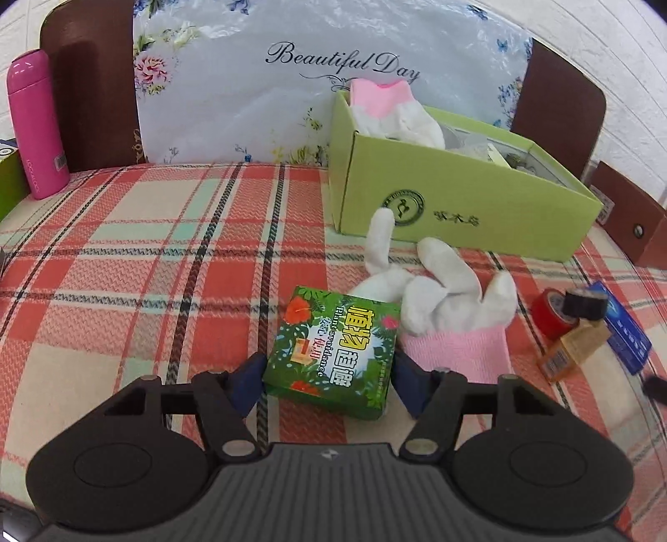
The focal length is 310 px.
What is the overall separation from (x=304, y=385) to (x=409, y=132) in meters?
0.229

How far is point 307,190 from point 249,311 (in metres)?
0.157

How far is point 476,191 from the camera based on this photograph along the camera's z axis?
8.75 inches

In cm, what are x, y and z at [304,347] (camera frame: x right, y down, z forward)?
(-1.2, 3.0, 14.0)

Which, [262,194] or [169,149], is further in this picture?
[169,149]

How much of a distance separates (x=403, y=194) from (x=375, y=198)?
22 millimetres

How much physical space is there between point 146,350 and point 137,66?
1.034 ft

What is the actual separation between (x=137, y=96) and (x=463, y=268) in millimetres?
386

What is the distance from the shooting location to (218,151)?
339mm

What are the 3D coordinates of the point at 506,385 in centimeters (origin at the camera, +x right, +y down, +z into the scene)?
(5.7, 3.3, 8.4)

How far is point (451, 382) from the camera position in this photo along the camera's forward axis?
0.092 meters

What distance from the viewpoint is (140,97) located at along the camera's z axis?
26.5cm

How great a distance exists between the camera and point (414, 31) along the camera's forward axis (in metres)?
0.254

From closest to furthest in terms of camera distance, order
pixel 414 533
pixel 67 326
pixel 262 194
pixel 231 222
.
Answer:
pixel 414 533 < pixel 67 326 < pixel 231 222 < pixel 262 194

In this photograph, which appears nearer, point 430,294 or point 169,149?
point 430,294

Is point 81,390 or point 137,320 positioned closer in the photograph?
point 81,390

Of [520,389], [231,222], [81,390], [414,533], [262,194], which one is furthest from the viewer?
[262,194]

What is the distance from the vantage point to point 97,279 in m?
0.182

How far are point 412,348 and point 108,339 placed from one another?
0.615ft

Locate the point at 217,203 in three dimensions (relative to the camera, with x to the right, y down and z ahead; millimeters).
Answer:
(-102, -71, 263)

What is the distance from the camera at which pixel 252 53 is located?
0.259 meters

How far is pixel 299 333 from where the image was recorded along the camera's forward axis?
14.4cm

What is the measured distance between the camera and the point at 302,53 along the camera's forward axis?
267mm
